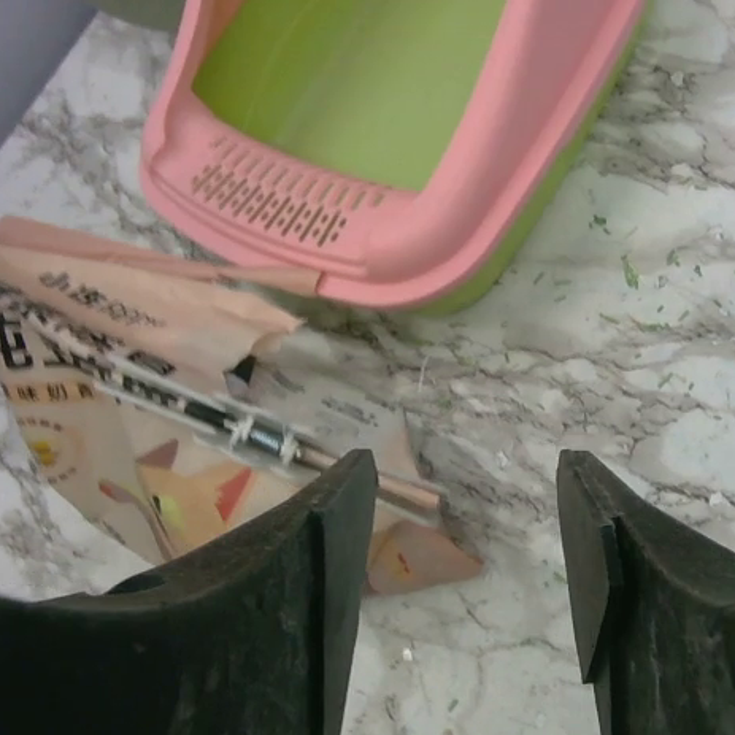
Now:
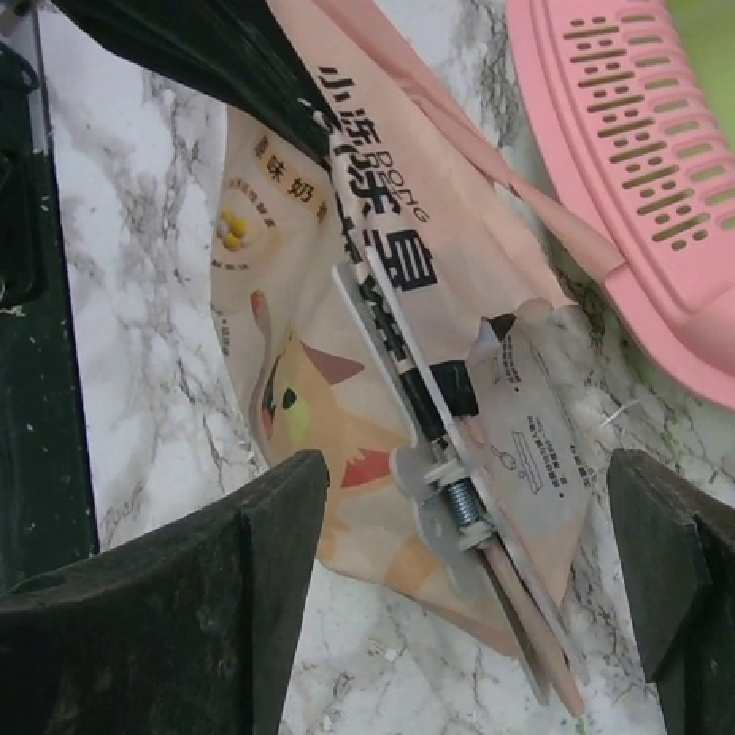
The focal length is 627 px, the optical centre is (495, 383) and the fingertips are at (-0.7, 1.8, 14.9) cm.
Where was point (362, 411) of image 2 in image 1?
[199, 466]
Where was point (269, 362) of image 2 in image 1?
[146, 509]
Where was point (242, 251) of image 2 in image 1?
[59, 460]
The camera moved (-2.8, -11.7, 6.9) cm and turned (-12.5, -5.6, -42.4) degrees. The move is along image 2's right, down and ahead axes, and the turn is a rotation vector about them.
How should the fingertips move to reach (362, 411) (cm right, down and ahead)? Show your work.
In image 1: (199, 466)
Lens distortion: small
Corrected for the turn = (199, 466) rotated by (12.5, 5.6, 42.4) degrees = (328, 142)
Shift in y = 142 - 411 = -269 px
Pixels from centre = 142 - 383 = -241 px
Depth = (focal length × move down - pixels from centre × move ahead) / shift = (627 × (-11.7) - (-241) × 6.9) / (-269) = (-7335.9 - (-1662.9)) / (-269) = -5673 / (-269) = 21.1 cm
Right of the camera = (x - centre x) × depth / focal length = (362 - 495) × 21.1 / 627 = -4.5 cm
Down from the camera = (y - centre y) × depth / focal length = (411 - 383) × 21.1 / 627 = 0.9 cm
Offset = (right, down, depth) - fingertips = (-4.5, 0.9, 21.1) - (-0.7, 1.8, 14.9) = (-3.8, -0.9, 6.2) cm
If I closed now, would that point be between the fingertips? no
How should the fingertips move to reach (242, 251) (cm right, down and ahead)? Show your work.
In image 1: (59, 460)
Lens distortion: small
Corrected for the turn = (59, 460) rotated by (12.5, 5.6, 42.4) degrees = (230, 44)
Shift in y = 44 - 251 = -207 px
Pixels from centre = 44 - 383 = -339 px
Depth = (focal length × move down - pixels from centre × move ahead) / shift = (627 × (-11.7) - (-339) × 6.9) / (-207) = (-7335.9 - (-2339.1)) / (-207) = -4996.8 / (-207) = 24.1 cm
Right of the camera = (x - centre x) × depth / focal length = (242 - 495) × 24.1 / 627 = -9.7 cm
Down from the camera = (y - centre y) × depth / focal length = (251 - 383) × 24.1 / 627 = -5.1 cm
Offset = (right, down, depth) - fingertips = (-9.7, -5.1, 24.1) - (-0.7, 1.8, 14.9) = (-9.0, -6.9, 9.2) cm
If I closed now, would that point be between the fingertips? no
